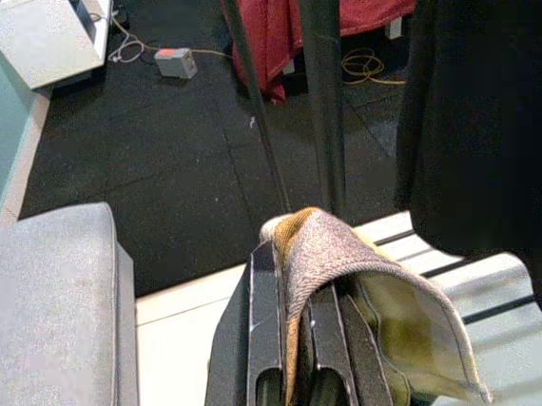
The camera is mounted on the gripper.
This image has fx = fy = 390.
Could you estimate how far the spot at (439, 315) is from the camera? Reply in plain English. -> The spot at (439, 315) appears at a camera distance of 9.0cm.
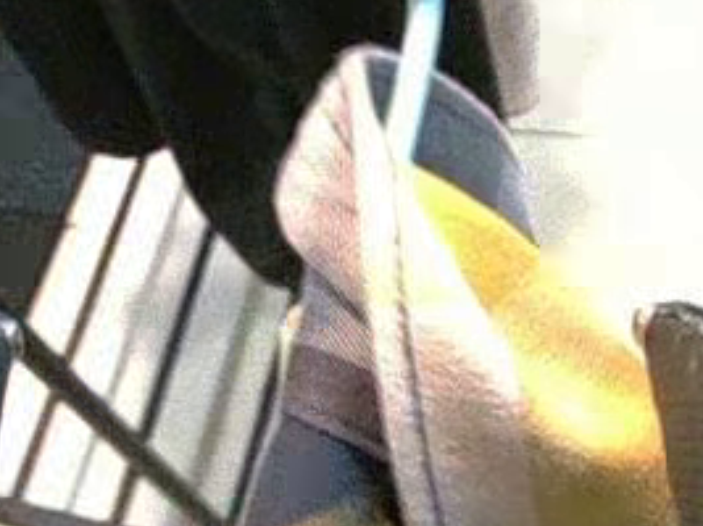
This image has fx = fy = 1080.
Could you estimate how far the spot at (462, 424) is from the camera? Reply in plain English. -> The spot at (462, 424) appears at a camera distance of 10.2cm.
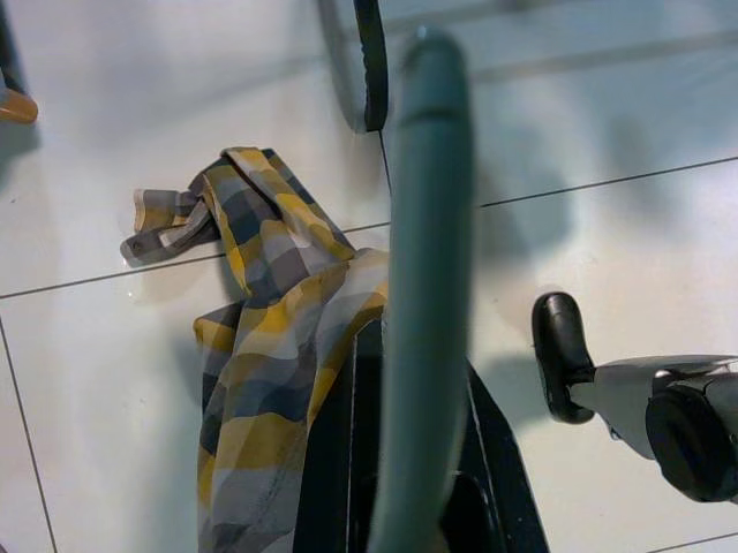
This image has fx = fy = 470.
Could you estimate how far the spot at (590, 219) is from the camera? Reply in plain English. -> The spot at (590, 219) appears at a camera distance of 69.1cm.
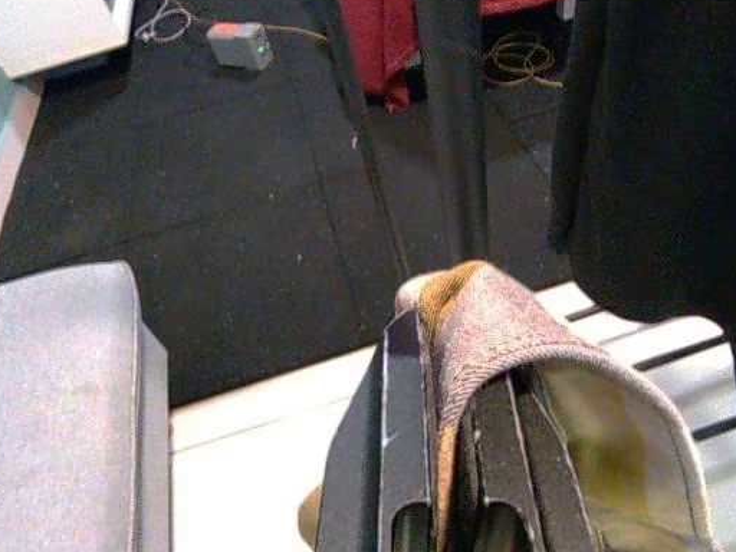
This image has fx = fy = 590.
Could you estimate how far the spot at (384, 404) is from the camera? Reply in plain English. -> The spot at (384, 404) appears at a camera distance of 7.8cm.
